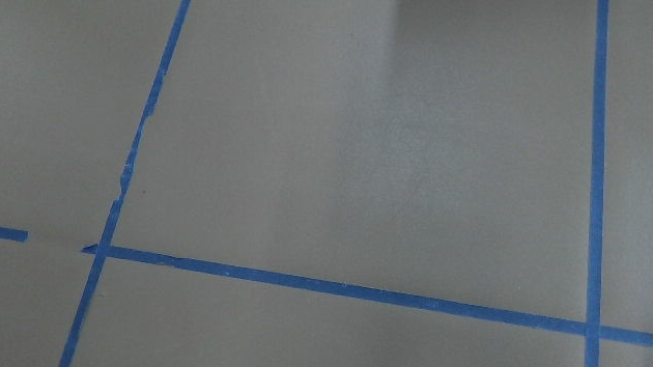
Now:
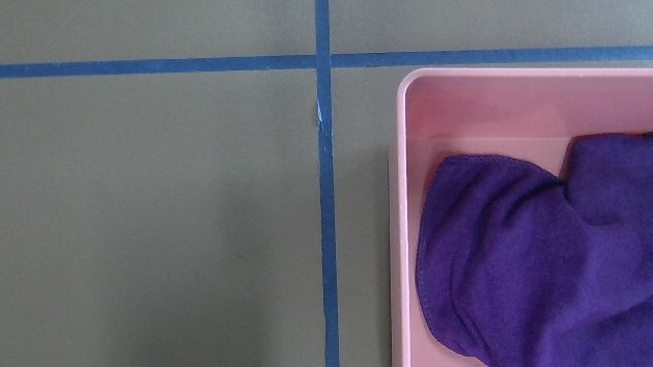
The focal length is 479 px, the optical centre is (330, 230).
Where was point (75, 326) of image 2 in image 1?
out of view
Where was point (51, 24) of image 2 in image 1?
[344, 247]
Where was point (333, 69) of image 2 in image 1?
[602, 341]
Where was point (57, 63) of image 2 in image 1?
[343, 283]
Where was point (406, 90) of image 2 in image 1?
out of view
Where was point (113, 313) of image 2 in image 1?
out of view
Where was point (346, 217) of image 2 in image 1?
out of view
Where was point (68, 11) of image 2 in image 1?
[361, 240]
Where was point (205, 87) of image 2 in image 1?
[476, 333]
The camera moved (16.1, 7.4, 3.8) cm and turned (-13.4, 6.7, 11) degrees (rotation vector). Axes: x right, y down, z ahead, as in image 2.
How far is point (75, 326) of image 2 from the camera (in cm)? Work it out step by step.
Match in image 1: out of view, so can't triangulate
Depth by eye ≈ 33.3 cm
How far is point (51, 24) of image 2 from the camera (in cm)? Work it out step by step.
Match in image 1: (344, 247)
Lens distortion: small
Without the rotation = (344, 247) rotated by (13.4, -6.7, -11) degrees = (280, 137)
Shift in x = 280 - 51 = 229 px
Pixels from centre = 280 - 330 = -50 px
Depth = (focal length × move right - pixels from centre × move ahead) / shift = (479 × 16.1 - (-50) × 3.8) / 229 = (7711.9 - (-190)) / 229 = 7901.9 / 229 = 34.5 cm
